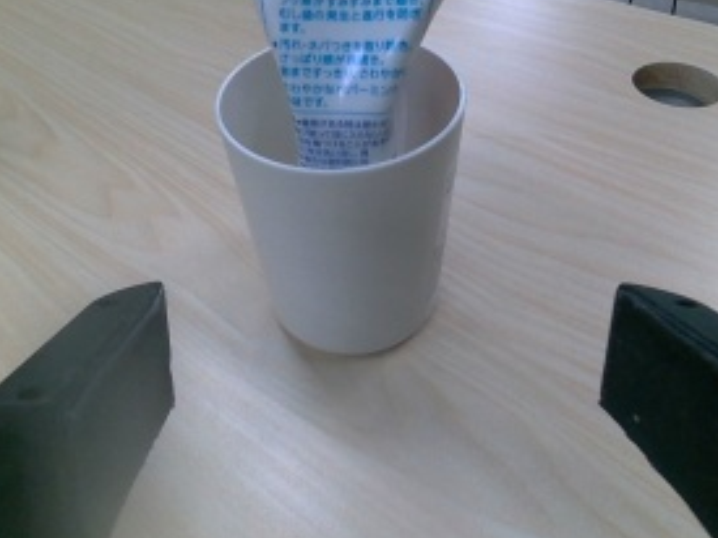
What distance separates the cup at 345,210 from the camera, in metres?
0.16
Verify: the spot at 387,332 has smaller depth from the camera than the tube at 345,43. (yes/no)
No.
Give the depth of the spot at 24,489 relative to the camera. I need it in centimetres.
6
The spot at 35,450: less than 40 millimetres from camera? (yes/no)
No.
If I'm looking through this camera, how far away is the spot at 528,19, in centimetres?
40
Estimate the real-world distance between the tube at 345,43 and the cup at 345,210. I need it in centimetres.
4
